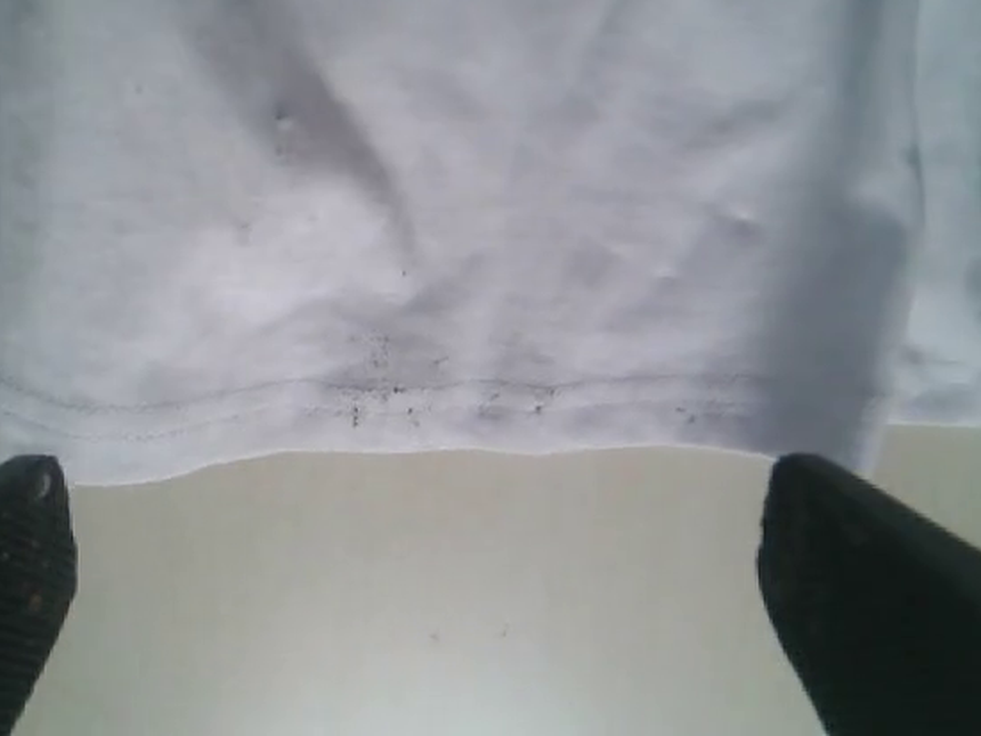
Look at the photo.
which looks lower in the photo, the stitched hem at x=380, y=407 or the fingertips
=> The fingertips are lower in the photo.
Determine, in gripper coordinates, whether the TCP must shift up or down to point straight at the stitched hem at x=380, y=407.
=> Move the gripper down.
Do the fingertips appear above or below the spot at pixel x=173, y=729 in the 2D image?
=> In the 2D image, the fingertips are above the spot at pixel x=173, y=729.
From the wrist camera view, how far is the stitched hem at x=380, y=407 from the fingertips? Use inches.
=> The gap is 4.4 inches.
